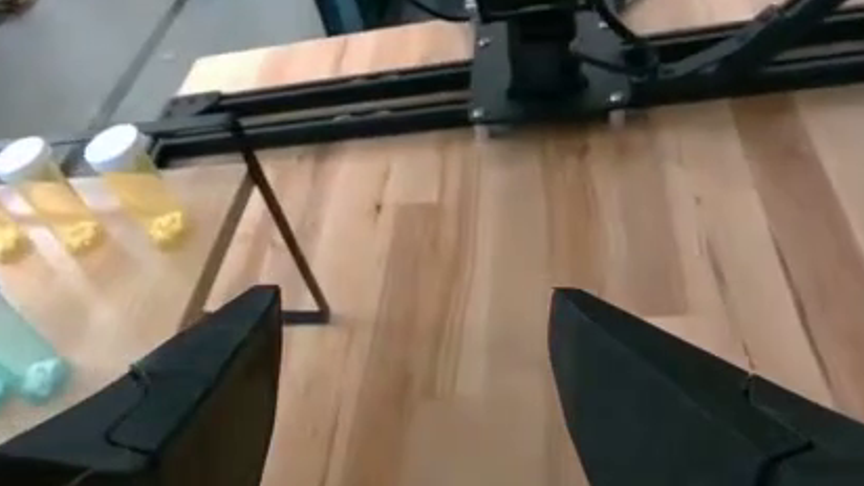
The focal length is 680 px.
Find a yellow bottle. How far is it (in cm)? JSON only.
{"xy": [118, 158], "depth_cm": 31.1}
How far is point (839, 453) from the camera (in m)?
0.059
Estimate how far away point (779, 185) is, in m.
0.449
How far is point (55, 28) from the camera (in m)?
3.236
